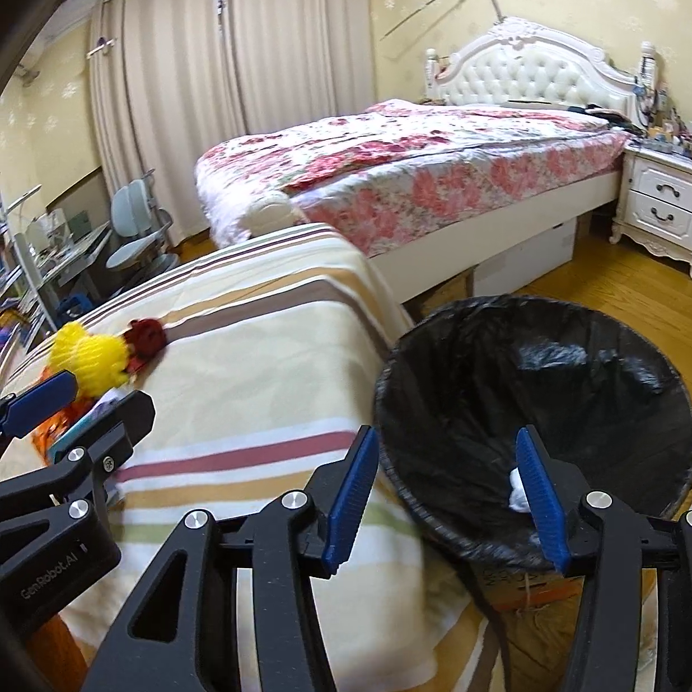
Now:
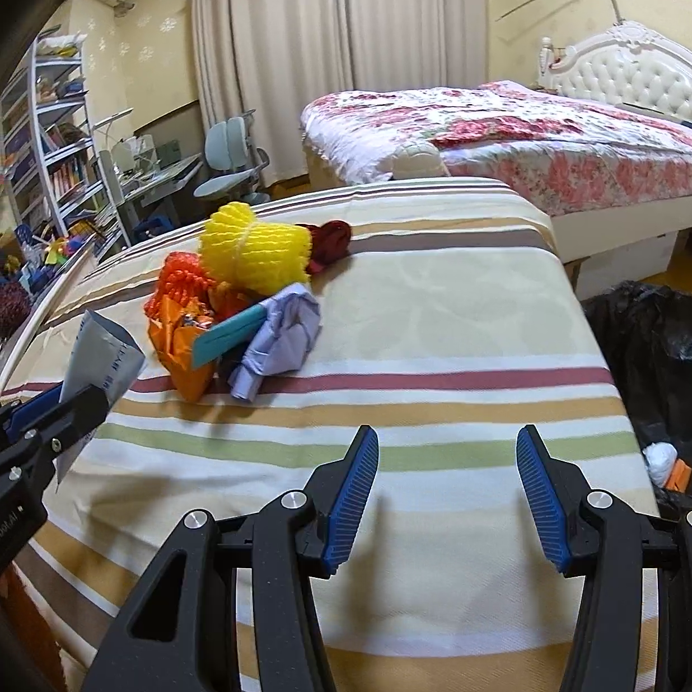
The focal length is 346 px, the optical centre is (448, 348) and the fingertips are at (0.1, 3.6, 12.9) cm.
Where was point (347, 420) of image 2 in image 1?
[144, 503]
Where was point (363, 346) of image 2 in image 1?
[157, 437]
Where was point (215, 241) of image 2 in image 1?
[58, 361]
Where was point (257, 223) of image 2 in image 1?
[83, 338]
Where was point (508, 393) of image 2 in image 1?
[245, 472]
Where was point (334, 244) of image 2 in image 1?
[146, 341]
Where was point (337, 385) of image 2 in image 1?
[139, 474]
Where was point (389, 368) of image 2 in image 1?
[169, 455]
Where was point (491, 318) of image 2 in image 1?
[251, 394]
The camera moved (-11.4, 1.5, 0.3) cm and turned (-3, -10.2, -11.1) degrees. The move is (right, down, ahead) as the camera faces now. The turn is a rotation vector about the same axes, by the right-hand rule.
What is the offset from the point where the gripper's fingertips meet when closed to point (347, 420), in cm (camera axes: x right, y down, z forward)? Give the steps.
Match in image 1: (144, 503)
Lens distortion: too large to triangulate
Estimated depth ≈ 15.2 cm
Right of the camera ≈ -4.6 cm
Down from the camera ≈ 3.3 cm
Offset = (right, down, depth) - fingertips = (-4.6, 3.3, 15.2) - (0.1, 3.6, 12.9) = (-4.7, -0.3, 2.3) cm
Between the fingers? no
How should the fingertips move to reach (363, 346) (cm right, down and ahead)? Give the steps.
Match in image 1: (157, 437)
Lens distortion: too large to triangulate
Estimated depth ≈ 18.6 cm
Right of the camera = (x - centre x) · depth / focal length = (363 - 448) · 18.6 / 346 = -4.6 cm
Down from the camera = (y - centre y) · depth / focal length = (346 - 348) · 18.6 / 346 = -0.1 cm
Offset = (right, down, depth) - fingertips = (-4.6, -0.1, 18.6) - (0.1, 3.6, 12.9) = (-4.7, -3.7, 5.7) cm
Between the fingers? no
